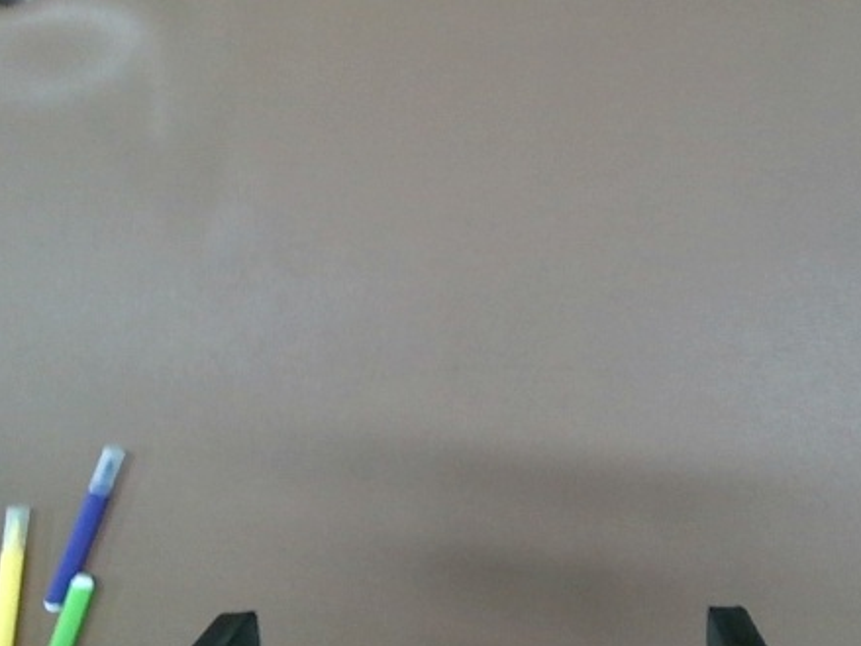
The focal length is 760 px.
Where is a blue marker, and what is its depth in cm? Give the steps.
Pixel: (112, 456)
Endpoints: (52, 612), (117, 447)
Apparent size = √((117 - 52)² + (612 - 447)²) = 177 px
Real size ≈ 13.3 cm
Distance = focal length × real size / apparent size = 760 × 13.3 / 177 = 57.1 cm
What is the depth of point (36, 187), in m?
0.635
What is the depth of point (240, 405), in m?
0.561
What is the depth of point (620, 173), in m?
0.502
